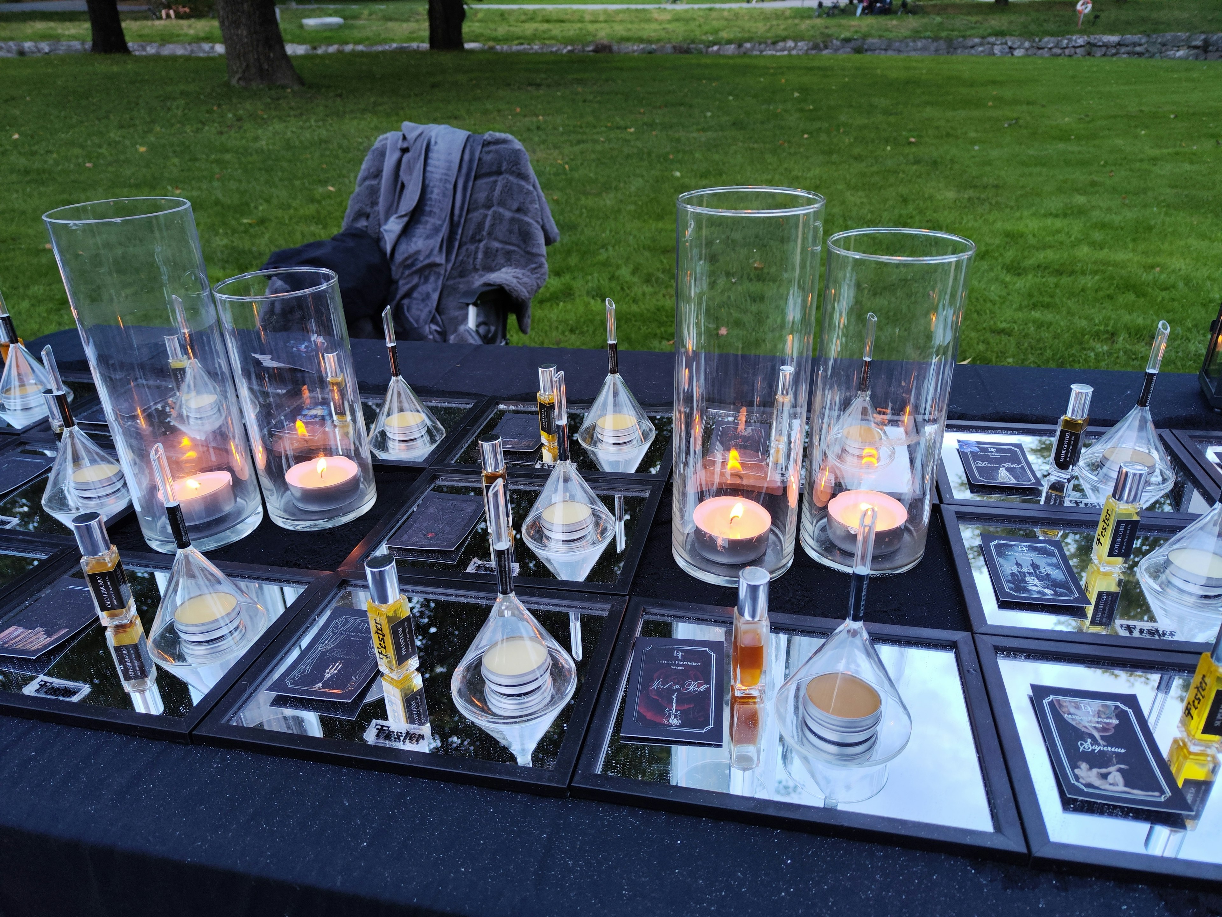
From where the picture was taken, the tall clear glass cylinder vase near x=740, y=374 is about 682 millimeters away.
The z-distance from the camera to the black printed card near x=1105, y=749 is 557 millimeters.
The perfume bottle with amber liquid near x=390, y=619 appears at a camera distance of 597 millimeters.
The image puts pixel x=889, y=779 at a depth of 553 millimeters.
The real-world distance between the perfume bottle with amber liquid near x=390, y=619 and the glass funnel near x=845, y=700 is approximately 259 millimeters.
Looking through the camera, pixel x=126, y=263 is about 715 millimeters away.
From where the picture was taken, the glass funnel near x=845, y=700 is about 578 millimeters away.
